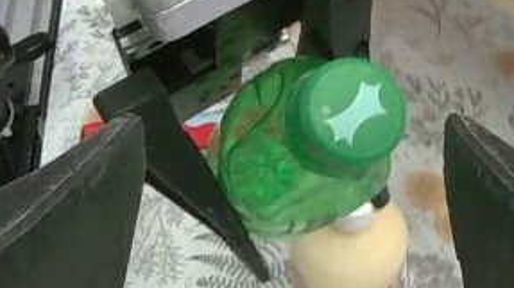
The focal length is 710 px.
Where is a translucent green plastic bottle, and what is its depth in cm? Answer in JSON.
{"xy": [308, 133], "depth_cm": 18.3}
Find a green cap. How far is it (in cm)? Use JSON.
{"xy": [344, 118], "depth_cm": 18.3}
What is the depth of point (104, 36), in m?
0.741
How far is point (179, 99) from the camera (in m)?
0.280
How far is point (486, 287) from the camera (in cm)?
11.4
